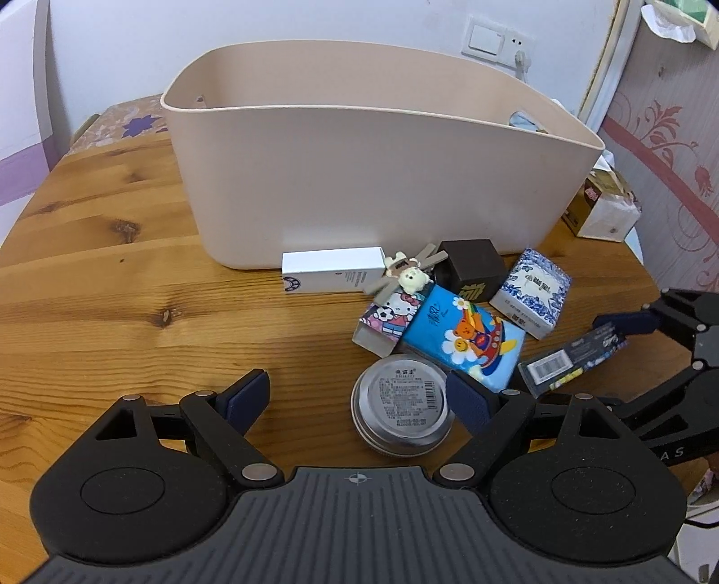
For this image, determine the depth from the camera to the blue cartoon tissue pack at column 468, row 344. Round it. 18 cm
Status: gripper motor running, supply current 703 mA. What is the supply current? The supply current is 703 mA.
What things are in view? Plastic bin, small boxes, round tin, blue cartoon pack, robot gripper, wooden table, wall socket
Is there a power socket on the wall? Yes, there is.
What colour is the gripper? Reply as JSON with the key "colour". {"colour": "black"}
